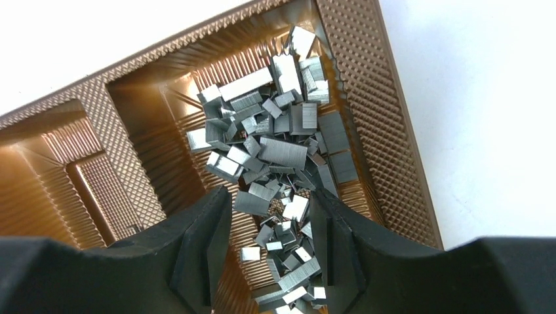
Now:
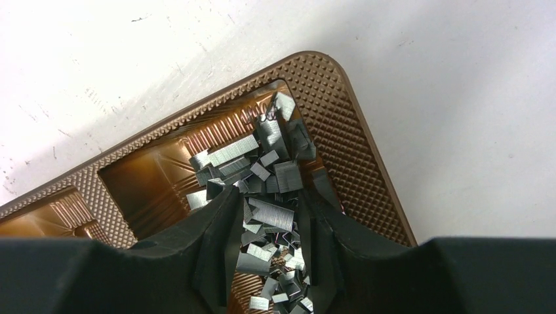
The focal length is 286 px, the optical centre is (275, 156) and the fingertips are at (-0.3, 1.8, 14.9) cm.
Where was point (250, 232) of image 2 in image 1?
[253, 172]
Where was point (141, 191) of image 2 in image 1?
[144, 120]
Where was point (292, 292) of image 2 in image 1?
[288, 241]
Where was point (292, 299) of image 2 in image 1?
[286, 249]
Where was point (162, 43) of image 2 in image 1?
out of view
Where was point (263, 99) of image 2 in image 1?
[280, 34]
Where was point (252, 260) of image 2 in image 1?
[251, 199]
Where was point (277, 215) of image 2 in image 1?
[287, 152]
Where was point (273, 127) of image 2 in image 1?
[289, 65]
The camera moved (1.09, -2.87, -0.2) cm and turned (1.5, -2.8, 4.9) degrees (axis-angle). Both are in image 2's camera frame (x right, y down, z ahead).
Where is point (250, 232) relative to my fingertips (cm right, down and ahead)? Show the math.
Match in image 1: (253, 172)
Lens distortion: small
Without the rotation = (253, 172) rotated by (-1.5, 2.8, -4.9) degrees = (269, 181)
Shift in y = 181 - 232 = -51 px
Pixels from centre = 181 - 156 = 25 px
Depth = (focal length * move down - pixels from centre * move ahead) / shift = (286 * (-2.87) - 25 * (-0.2)) / (-51) = (-820.82 - (-5)) / (-51) = -815.82 / (-51) = 16.0 cm
Right of the camera = (x - centre x) * depth / focal length = (250 - 275) * 16.0 / 286 = -1.4 cm
Down from the camera = (y - centre y) * depth / focal length = (232 - 156) * 16.0 / 286 = 4.3 cm
From the fingertips = (right, down, depth) - fingertips = (-1.4, 4.3, 16.0) - (-0.3, 1.8, 14.9) = (-1.1, 2.5, 1.1) cm
Between the fingers? no
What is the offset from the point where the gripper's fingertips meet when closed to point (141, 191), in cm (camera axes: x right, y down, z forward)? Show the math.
Match in image 1: (144, 120)
Lens distortion: small
Without the rotation = (144, 120) rotated by (-1.5, 2.8, -4.9) degrees = (159, 139)
Shift in y = 139 - 191 = -52 px
Pixels from centre = 139 - 156 = -17 px
Depth = (focal length * move down - pixels from centre * move ahead) / shift = (286 * (-2.87) - (-17) * (-0.2)) / (-52) = (-820.82 - 3.4) / (-52) = -824.22 / (-52) = 15.9 cm
Right of the camera = (x - centre x) * depth / focal length = (141 - 275) * 15.9 / 286 = -7.4 cm
Down from the camera = (y - centre y) * depth / focal length = (191 - 156) * 15.9 / 286 = 1.9 cm
From the fingertips = (right, down, depth) - fingertips = (-7.4, 1.9, 15.9) - (-0.3, 1.8, 14.9) = (-7.1, 0.1, 1.0) cm
Between the fingers? no
